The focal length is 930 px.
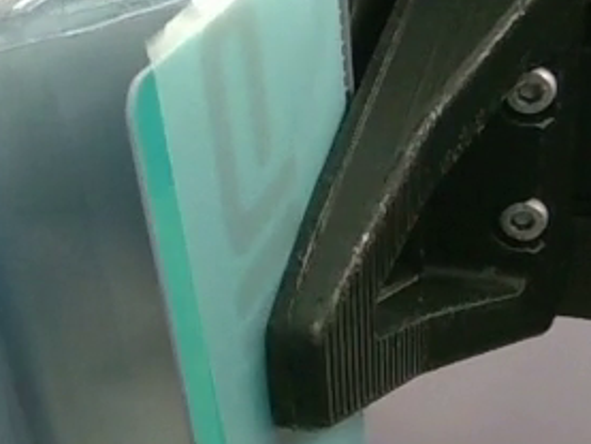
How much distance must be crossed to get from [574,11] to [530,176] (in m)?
0.03

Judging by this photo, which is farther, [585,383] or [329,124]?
[585,383]

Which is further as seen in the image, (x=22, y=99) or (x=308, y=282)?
(x=308, y=282)

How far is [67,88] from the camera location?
77 mm

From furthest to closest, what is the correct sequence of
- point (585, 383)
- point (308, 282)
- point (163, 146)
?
point (585, 383) > point (308, 282) > point (163, 146)

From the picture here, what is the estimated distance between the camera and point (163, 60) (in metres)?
0.07

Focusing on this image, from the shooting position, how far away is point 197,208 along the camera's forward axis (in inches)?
3.20

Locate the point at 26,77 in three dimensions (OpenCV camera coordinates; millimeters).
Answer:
(-23, -12, 77)

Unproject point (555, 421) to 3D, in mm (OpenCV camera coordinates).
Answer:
(211, 166, 808)

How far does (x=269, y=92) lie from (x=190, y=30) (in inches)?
0.75

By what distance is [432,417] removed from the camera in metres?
0.83

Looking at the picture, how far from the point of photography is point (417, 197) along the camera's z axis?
11.8cm

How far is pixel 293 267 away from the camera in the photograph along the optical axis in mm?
105

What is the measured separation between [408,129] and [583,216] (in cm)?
5.8

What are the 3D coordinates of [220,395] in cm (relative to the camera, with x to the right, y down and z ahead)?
(-0.7, 1.7, 8.9)

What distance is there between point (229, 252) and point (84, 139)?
0.02m

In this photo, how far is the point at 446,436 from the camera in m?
0.83

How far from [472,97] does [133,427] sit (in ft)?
0.20

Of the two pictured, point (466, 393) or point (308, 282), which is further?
point (466, 393)

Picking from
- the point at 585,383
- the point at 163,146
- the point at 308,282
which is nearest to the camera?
the point at 163,146

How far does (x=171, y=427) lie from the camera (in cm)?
9.5

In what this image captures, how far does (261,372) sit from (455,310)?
47 millimetres

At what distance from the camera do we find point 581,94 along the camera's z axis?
165 millimetres
